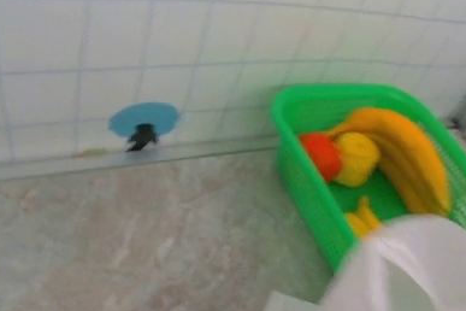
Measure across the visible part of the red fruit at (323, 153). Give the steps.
Actual span ≈ 5.9 cm
Endpoints: (311, 134), (336, 172)
Span in the image = sqrt((336 - 311)^2 + (172 - 134)^2) = 45 px
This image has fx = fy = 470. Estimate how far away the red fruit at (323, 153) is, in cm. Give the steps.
Depth = focal length * actual span / span in the image = 470 * 5.9 / 45 = 61.6 cm
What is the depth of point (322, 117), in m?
0.668
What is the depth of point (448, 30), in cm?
71.8
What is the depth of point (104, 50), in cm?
49.0
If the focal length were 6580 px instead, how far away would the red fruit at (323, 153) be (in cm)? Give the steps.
Depth = focal length * actual span / span in the image = 6580 * 5.9 / 45 = 862.7 cm
